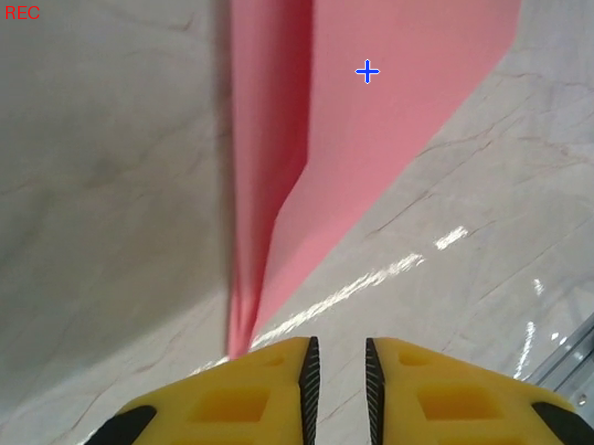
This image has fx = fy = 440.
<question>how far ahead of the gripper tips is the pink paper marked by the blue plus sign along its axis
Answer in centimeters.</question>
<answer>4.6 centimeters</answer>
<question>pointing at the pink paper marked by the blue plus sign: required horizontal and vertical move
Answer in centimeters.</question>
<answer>Right: 0.7 centimeters; up: 5.2 centimeters</answer>
